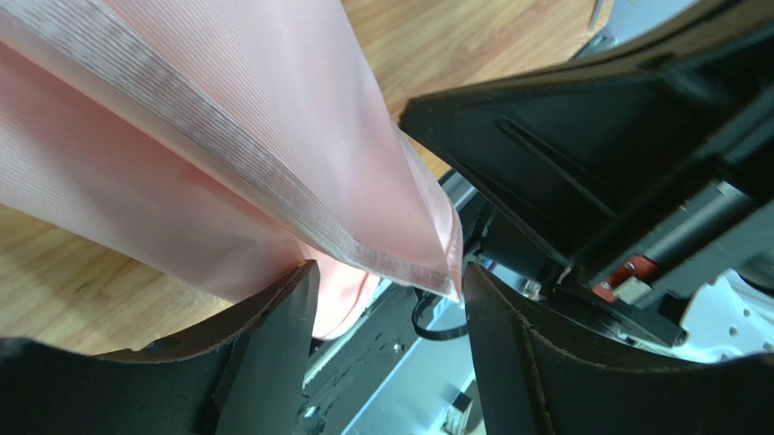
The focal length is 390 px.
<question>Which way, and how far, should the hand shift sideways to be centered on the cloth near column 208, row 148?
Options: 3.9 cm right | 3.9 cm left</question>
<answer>3.9 cm left</answer>
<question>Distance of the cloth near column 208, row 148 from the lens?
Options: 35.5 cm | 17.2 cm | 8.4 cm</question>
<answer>8.4 cm</answer>
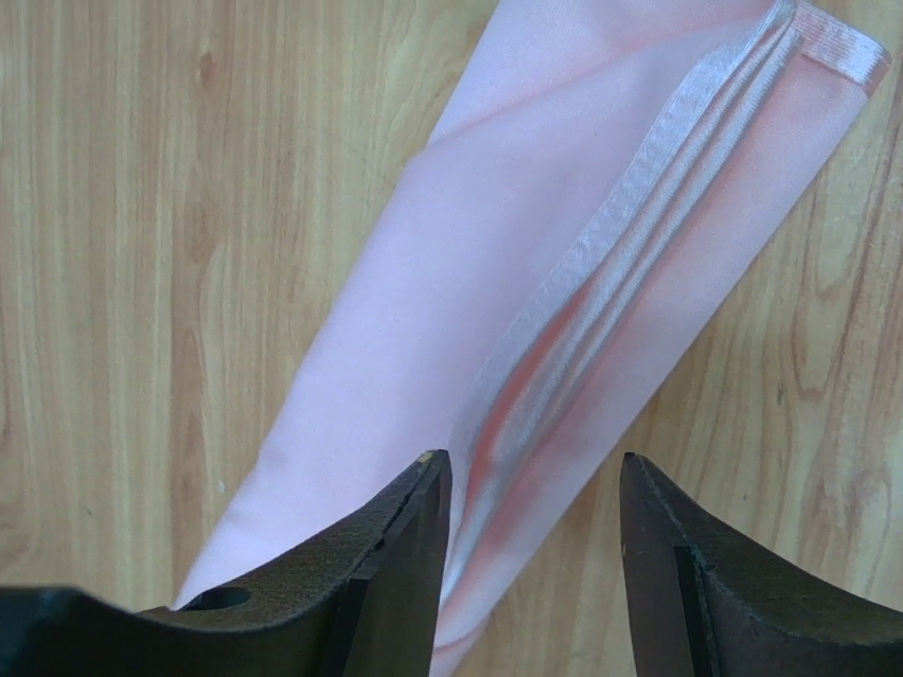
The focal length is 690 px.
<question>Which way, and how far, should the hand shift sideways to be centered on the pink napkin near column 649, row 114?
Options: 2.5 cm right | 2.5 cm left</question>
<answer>2.5 cm right</answer>
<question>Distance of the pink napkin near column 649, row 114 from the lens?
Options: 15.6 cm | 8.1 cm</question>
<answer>15.6 cm</answer>
